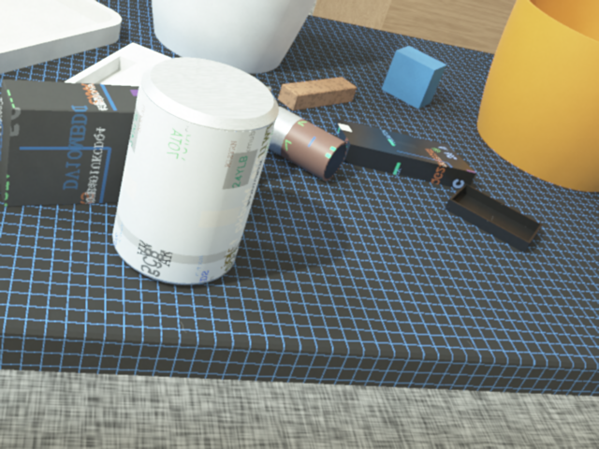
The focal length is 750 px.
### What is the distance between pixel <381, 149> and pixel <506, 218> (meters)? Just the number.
0.115

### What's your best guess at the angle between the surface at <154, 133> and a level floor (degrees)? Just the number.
90

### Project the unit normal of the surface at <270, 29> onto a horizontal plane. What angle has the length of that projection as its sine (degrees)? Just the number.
78

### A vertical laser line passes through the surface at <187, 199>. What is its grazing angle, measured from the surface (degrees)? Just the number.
0

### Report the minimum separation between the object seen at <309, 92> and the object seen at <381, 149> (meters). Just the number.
0.020

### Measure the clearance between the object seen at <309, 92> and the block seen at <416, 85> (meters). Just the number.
0.060

